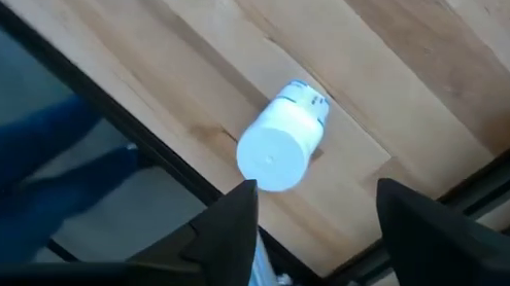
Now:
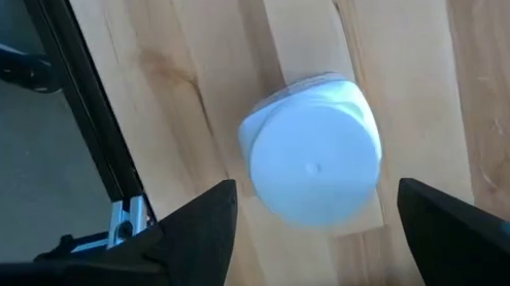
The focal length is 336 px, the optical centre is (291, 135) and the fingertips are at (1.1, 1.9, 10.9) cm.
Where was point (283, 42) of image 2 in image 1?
[255, 79]
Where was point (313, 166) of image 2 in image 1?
[271, 161]
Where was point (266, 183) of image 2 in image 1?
[254, 177]
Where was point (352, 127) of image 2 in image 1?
[280, 135]
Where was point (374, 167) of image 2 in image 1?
[300, 152]
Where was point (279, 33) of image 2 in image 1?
[250, 76]
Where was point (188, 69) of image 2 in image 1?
[216, 125]
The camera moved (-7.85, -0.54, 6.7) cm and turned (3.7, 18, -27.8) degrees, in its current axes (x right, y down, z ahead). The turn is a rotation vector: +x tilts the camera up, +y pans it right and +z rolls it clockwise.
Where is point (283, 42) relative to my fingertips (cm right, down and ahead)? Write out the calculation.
Match in image 1: (255, 79)
Lens distortion: small
With the camera's turn undone = (255, 79) rotated by (-3.7, -18, 27.8) degrees = (174, 60)
Shift in x = 174 − 283 = -109 px
Pixels from centre = 174 − 291 = -117 px
Depth = (focal length × move right − pixels from centre × move ahead) ÷ shift = (336 × (-7.85) − (-117) × 6.7) ÷ (-109) = (-2637.6 − (-783.9)) ÷ (-109) = -1853.7 ÷ (-109) = 17.0 cm
Right of the camera = (x − centre x) × depth ÷ focal length = (283 − 291) × 17.0 ÷ 336 = -0.4 cm
Down from the camera = (y − centre y) × depth ÷ focal length = (42 − 135) × 17.0 ÷ 336 = -4.7 cm
From the fingertips = (right, down, depth) − fingertips = (-0.4, -4.7, 17.0) − (1.1, 1.9, 10.9) = (-1.5, -6.6, 6.1) cm
Between the fingers? no
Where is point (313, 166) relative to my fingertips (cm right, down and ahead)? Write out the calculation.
Match in image 1: (271, 161)
Lens distortion: small
With the camera's turn undone = (271, 161) rotated by (-3.7, -18, 27.8) degrees = (147, 145)
Shift in x = 147 − 313 = -166 px
Pixels from centre = 147 − 291 = -144 px
Depth = (focal length × move right − pixels from centre × move ahead) ÷ shift = (336 × (-7.85) − (-144) × 6.7) ÷ (-166) = (-2637.6 − (-964.8)) ÷ (-166) = -1672.8 ÷ (-166) = 10.1 cm
Right of the camera = (x − centre x) × depth ÷ focal length = (313 − 291) × 10.1 ÷ 336 = 0.7 cm
Down from the camera = (y − centre y) × depth ÷ focal length = (166 − 135) × 10.1 ÷ 336 = 0.9 cm
From the fingertips = (right, down, depth) − fingertips = (0.7, 0.9, 10.1) − (1.1, 1.9, 10.9) = (-0.4, -1.0, -0.8) cm
Between the fingers? maybe
